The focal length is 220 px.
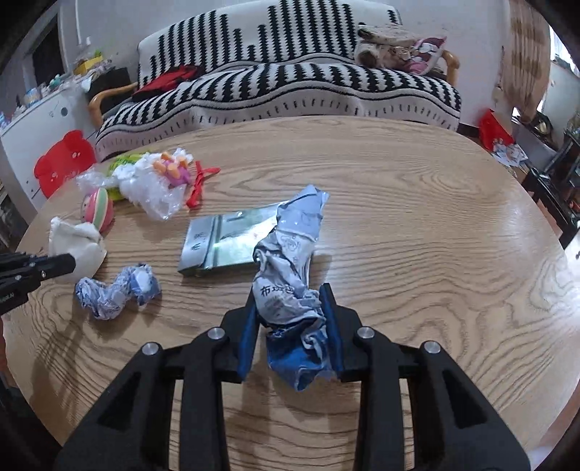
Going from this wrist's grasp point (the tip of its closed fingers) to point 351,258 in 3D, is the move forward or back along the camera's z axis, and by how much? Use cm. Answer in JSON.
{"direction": "forward", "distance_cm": 3.6}

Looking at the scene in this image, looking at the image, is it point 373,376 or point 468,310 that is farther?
point 468,310

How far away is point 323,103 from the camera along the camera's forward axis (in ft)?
2.124

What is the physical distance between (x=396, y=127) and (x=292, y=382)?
15.68 inches

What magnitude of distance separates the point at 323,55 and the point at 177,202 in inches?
45.60

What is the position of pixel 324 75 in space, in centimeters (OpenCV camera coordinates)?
(11.2, -54.5, 59.7)

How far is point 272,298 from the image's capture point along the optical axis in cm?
9.9

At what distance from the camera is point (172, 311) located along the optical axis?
0.146 m

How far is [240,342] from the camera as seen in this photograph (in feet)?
0.253

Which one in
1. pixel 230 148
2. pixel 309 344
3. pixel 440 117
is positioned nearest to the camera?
pixel 309 344

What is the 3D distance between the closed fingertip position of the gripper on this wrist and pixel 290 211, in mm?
52

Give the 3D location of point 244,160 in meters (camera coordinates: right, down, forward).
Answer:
(-0.061, -0.101, 0.275)

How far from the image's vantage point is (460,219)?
0.181m

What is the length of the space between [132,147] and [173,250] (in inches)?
34.48

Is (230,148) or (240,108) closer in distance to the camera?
(230,148)

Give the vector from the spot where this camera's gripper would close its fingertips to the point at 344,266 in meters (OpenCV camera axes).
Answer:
(0.039, -0.015, 0.033)

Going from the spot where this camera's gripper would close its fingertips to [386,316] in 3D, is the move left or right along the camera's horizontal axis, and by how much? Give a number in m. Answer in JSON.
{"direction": "right", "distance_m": 0.063}

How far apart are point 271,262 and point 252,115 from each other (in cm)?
72.7

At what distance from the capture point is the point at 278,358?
0.305ft

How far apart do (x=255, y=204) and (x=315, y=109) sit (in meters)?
0.617

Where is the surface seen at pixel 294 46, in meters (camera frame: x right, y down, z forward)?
(0.021, -0.998, 0.842)

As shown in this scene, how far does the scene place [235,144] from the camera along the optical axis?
12.19 inches

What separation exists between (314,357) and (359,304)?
6.5 centimetres

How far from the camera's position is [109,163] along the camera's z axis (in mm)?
371

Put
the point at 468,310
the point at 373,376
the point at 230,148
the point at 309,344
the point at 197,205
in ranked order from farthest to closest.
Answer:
the point at 230,148
the point at 197,205
the point at 468,310
the point at 309,344
the point at 373,376

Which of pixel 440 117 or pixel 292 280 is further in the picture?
pixel 440 117

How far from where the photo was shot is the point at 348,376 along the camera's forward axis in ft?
0.207
